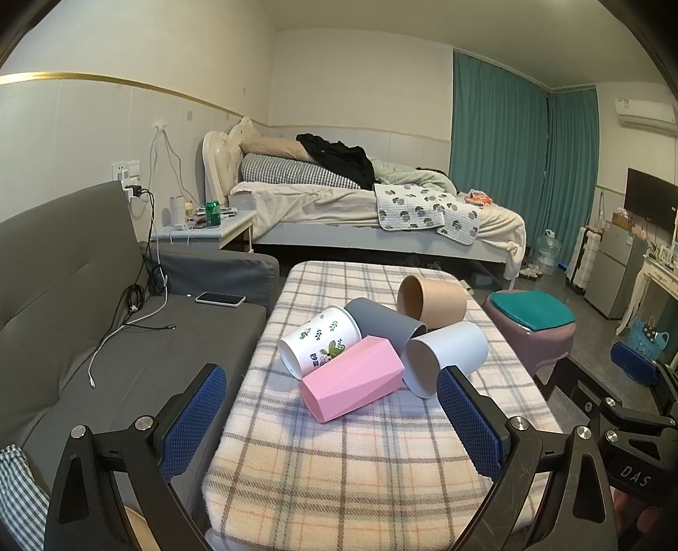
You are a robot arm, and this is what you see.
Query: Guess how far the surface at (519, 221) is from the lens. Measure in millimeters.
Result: 1494 mm
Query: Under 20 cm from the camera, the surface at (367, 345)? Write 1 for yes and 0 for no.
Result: 0
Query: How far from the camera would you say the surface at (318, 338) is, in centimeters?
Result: 28.8 cm
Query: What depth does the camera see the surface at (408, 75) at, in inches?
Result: 92.6 in
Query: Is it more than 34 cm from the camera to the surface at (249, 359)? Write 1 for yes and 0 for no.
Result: 1
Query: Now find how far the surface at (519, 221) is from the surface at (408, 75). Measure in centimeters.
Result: 213.9 cm
